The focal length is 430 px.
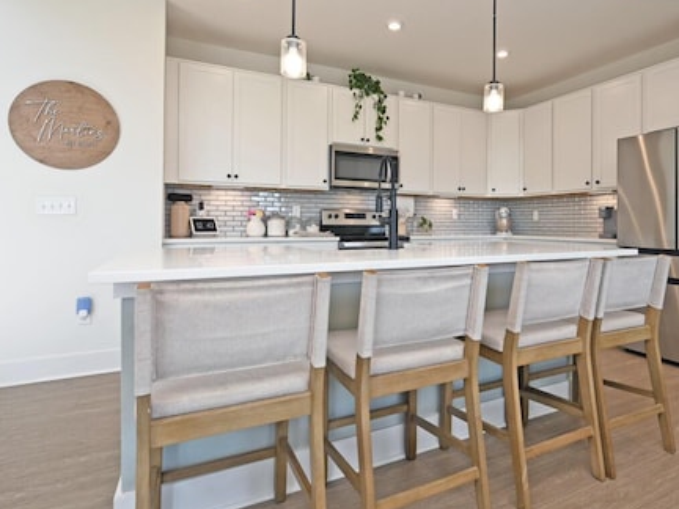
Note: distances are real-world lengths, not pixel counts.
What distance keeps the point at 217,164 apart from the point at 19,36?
1472 millimetres

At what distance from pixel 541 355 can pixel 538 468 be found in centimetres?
56

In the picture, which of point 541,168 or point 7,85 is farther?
point 541,168

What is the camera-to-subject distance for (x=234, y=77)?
3.78 metres

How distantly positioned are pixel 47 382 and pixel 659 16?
5.08 meters

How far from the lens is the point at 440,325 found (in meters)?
1.43

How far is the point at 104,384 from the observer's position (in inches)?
119

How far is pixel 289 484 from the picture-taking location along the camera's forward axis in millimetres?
1764

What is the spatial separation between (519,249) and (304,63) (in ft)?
4.69

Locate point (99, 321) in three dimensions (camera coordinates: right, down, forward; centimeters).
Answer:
(-163, 45, 325)

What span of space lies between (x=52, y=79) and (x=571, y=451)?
378 cm

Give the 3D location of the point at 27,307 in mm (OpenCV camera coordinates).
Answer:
(-2014, 326, 3119)

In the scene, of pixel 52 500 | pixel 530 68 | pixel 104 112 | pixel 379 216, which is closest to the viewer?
pixel 52 500

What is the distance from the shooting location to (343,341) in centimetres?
159

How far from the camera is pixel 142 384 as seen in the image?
1.16 m

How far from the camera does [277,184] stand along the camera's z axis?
13.1ft

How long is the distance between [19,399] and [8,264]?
0.86 m

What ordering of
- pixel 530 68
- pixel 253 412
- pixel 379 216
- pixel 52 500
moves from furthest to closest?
pixel 530 68
pixel 379 216
pixel 52 500
pixel 253 412

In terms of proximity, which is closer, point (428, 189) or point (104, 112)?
point (104, 112)

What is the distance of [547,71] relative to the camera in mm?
4183

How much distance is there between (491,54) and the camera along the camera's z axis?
378 cm

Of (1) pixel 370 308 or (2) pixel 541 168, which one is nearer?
(1) pixel 370 308

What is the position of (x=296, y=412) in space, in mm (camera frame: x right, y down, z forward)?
(-115, 450, 1302)
